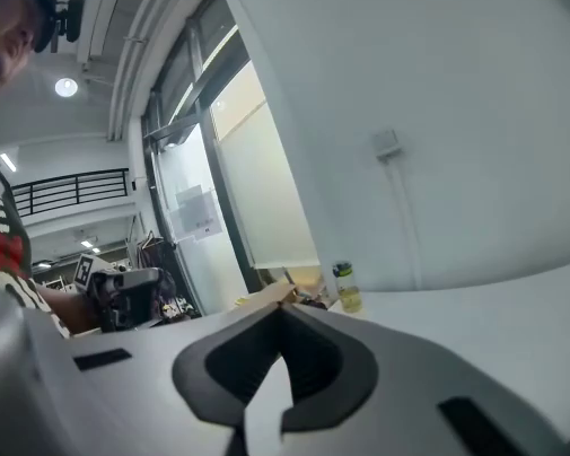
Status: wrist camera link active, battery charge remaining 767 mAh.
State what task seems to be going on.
A gripper seems to be held over a table, perhaps to handle something on it, but the exact task isn't clear.
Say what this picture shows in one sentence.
A gripper's dark jaws reach over a pale surface towards a white wall, with a small bottle of yellowish liquid near the wall and a person at the left edge.
Which has the larger distance to the camera, the small yellow bottle at (344, 286) or the spot at pixel (151, 160)?
the spot at pixel (151, 160)
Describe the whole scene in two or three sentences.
The view is tilted and looks past a dark gripper across a pale tabletop, where a small container of yellowish liquid stands by a white wall. Behind it are dark-framed glass panels, one with a sheet of paper on it. At the left, a person is partly visible beside a dark device, with a black railing and ceiling lights further back.
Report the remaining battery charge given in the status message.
767 mAh
Give me the depth of the spot at pixel (349, 292). (in centimetres) Roughly is fine.
approx. 50 centimetres
